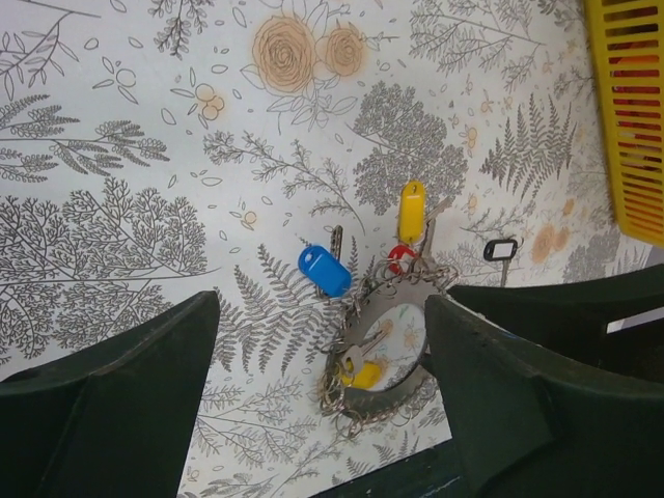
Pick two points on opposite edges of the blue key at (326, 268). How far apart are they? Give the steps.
Actual size ≈ 2.1 cm
Edges: (314, 282), (335, 259)
Size in pixels = √((335 - 314)² + (282 - 259)²) = 31 px
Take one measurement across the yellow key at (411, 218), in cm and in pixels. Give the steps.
Actual size ≈ 4.8 cm
Edges: (411, 182), (411, 243)
Size in pixels = 243 - 182 = 61 px
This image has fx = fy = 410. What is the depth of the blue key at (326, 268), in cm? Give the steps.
Depth = focal length · actual size / size in pixels = 410 · 2.1 / 31 = 27.8 cm
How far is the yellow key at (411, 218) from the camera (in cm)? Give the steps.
Depth = focal length · actual size / size in pixels = 410 · 4.8 / 61 = 32.3 cm
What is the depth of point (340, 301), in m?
0.30
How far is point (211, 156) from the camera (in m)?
0.22
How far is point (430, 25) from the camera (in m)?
0.28
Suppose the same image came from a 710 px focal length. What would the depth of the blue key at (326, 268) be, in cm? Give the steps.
Depth = focal length · actual size / size in pixels = 710 · 2.1 / 31 = 48.1 cm
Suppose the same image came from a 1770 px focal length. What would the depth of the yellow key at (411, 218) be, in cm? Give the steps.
Depth = focal length · actual size / size in pixels = 1770 · 4.8 / 61 = 139.3 cm
